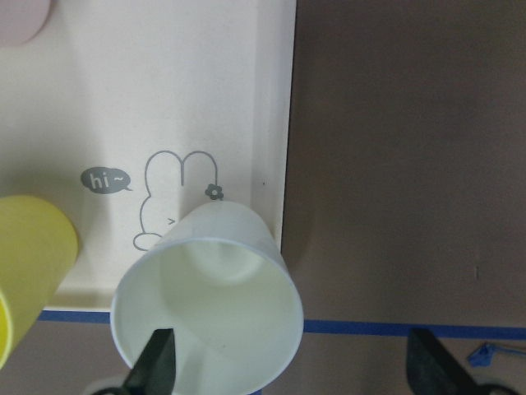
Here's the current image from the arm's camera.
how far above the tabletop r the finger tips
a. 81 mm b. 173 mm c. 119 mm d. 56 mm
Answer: a
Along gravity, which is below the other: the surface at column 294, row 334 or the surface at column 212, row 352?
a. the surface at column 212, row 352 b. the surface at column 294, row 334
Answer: a
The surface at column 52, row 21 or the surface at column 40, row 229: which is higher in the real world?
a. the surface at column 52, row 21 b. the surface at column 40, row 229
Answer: b
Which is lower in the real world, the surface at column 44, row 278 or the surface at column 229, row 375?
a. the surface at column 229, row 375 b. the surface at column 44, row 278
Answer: b
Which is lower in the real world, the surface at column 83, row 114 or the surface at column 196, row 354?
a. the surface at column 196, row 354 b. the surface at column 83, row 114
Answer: b
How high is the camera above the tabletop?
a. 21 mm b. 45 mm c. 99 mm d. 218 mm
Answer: d
